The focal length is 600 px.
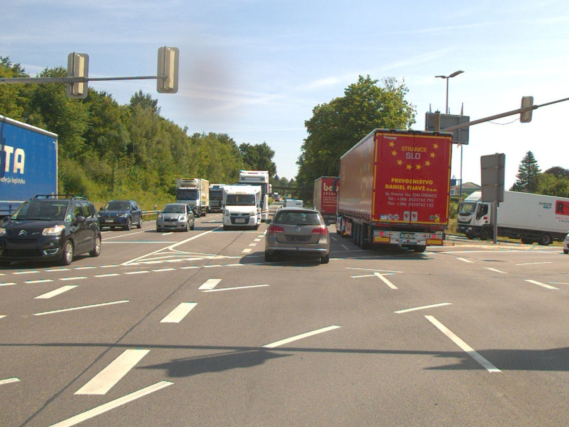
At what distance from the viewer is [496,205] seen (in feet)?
117

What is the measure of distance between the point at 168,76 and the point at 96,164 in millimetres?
57462

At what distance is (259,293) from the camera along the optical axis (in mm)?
10392

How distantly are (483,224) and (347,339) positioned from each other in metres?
38.7

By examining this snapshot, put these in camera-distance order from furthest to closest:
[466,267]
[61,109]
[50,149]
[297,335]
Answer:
[61,109] > [50,149] > [466,267] > [297,335]

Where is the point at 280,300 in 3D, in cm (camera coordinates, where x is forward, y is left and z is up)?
(984, 6, -134)

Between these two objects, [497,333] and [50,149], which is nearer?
[497,333]

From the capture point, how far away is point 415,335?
726 centimetres

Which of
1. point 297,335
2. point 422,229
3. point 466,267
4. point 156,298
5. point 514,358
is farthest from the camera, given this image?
point 422,229

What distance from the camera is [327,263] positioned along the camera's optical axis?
1623 cm

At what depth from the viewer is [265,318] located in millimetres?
8250

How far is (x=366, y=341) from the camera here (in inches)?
269

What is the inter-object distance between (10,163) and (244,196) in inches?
886

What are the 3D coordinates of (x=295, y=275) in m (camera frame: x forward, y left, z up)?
(13.26, -0.24, -1.29)

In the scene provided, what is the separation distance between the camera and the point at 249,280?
1233 cm

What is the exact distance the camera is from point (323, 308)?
30.1 ft

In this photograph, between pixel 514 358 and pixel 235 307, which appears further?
pixel 235 307

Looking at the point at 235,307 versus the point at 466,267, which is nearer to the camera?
the point at 235,307

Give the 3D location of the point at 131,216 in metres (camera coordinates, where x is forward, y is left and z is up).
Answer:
(35.32, 8.81, -0.19)

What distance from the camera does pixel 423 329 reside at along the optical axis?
25.3ft

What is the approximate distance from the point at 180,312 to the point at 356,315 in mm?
2488

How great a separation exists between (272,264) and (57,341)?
918cm

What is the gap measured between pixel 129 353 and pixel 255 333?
62.4 inches
